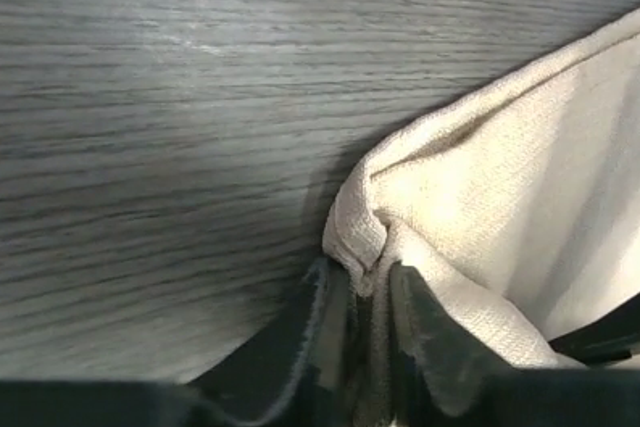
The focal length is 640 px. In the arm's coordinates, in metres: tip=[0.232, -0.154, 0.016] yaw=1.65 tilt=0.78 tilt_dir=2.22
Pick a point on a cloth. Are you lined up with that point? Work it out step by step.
Cloth: pixel (534, 197)
Going straight down, the gripper lands at: (366, 274)
Gap right in the picture ≈ 0.069 m
Gap up in the picture ≈ -0.004 m
Picture right, in the arm's axes = (cos(yaw), sin(yaw)) = (cos(1.65), sin(1.65)) = (-0.079, 0.997)
Picture up, in the arm's axes = (-sin(yaw), cos(yaw)) = (-0.997, -0.079)
Move = gap right * picture right + gap up * picture up = 0.069 * (-0.079, 0.997) + (-0.004) * (-0.997, -0.079) = (-0.001, 0.069) m
New position = tip + move = (0.232, -0.154) + (-0.001, 0.069) = (0.231, -0.085) m
Length of the move = sqrt((-0.001)^2 + 0.069^2) = 0.069 m
Lined up (within 0.02 m)? 0.069 >= 0.02, so no
